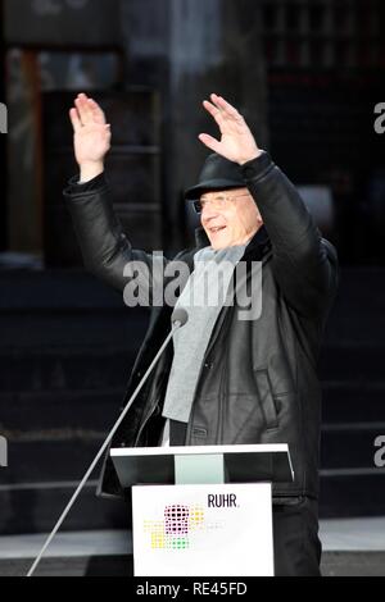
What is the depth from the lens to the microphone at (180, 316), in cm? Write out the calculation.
Opposite edges: (179, 307), (179, 327)
True size across the line of sight ≈ 5.6 cm
Apparent size = 327 - 307 = 20 px
Focal length ≈ 3700 px
Depth = focal length * true size / apparent size = 3700 * 5.6 / 20 = 1036.0 cm
